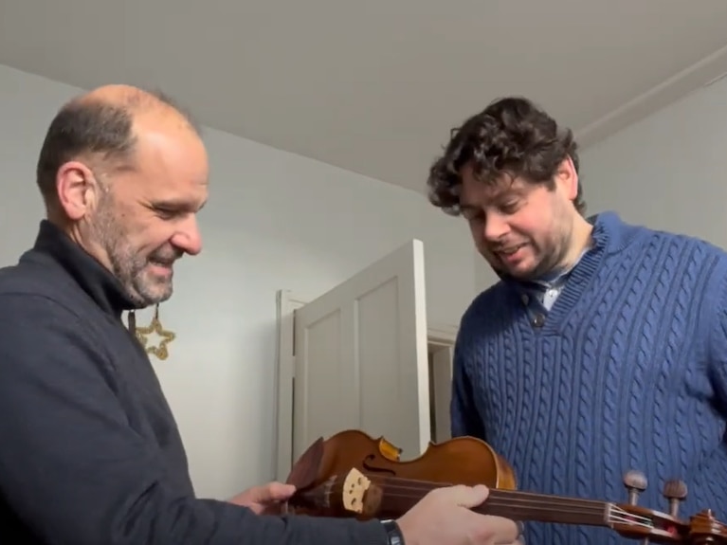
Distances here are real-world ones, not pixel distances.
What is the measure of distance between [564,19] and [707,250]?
1.23 meters

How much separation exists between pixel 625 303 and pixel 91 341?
0.89m

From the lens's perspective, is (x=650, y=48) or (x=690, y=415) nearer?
(x=690, y=415)

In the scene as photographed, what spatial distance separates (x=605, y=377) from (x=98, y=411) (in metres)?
0.84

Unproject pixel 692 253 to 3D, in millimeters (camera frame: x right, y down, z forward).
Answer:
(554, -32, 1384)

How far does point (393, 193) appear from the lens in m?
3.32

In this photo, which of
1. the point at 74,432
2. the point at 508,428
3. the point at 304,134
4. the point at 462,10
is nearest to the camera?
the point at 74,432

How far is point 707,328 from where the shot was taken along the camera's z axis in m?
1.31

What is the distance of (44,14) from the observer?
2.34 meters

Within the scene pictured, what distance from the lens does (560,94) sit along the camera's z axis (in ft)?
9.08

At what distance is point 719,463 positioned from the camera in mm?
1297

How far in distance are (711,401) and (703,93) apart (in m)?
1.65

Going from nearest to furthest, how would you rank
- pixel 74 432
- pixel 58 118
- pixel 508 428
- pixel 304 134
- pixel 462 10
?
pixel 74 432, pixel 58 118, pixel 508 428, pixel 462 10, pixel 304 134

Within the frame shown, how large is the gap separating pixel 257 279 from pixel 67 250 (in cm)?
184

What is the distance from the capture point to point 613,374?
1.33 meters

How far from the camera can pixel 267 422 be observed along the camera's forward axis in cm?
271

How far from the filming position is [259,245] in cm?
290

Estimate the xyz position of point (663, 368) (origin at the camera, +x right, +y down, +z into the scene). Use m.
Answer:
(0.48, 0.15, 1.31)

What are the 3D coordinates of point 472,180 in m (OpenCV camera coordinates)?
(0.20, -0.17, 1.52)

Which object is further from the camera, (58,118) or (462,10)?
(462,10)

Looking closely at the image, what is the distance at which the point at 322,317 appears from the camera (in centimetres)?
271

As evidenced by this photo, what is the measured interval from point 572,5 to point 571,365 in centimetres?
135

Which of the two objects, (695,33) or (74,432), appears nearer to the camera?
(74,432)
